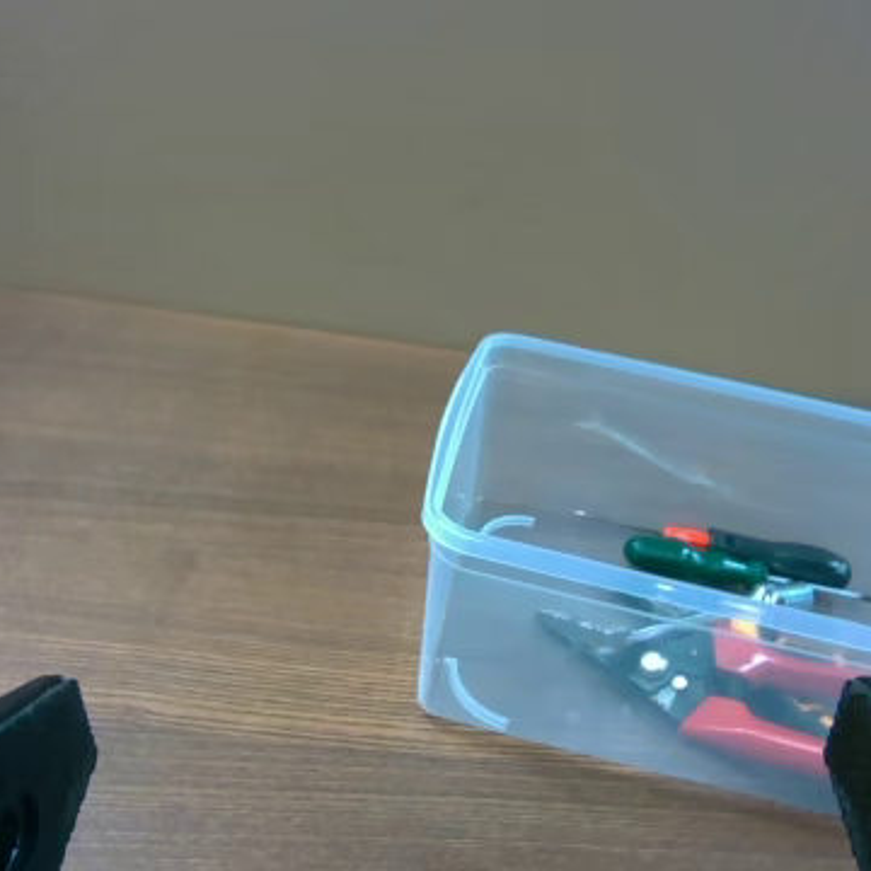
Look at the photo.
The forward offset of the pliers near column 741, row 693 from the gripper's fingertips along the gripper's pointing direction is 5.9 in.
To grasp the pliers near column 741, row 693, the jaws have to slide right.
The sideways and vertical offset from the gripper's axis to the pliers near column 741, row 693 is 4.1 in to the right and 5.6 in down.
